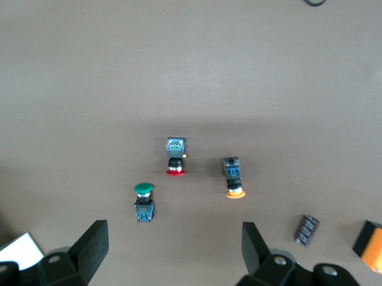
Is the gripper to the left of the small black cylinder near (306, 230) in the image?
yes
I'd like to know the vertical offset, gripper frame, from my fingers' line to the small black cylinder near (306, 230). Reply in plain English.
You need 0.161 m down.
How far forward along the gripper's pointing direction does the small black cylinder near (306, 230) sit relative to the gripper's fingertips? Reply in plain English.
0.305 m forward.
